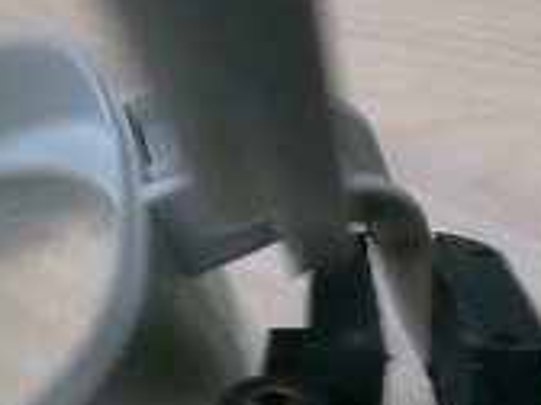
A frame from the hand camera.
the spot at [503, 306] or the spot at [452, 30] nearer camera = The spot at [503, 306].
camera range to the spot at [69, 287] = 0.215m.
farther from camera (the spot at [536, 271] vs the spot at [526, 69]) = The spot at [526, 69].
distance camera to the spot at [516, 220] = 0.189m.
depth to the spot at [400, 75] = 0.239m.
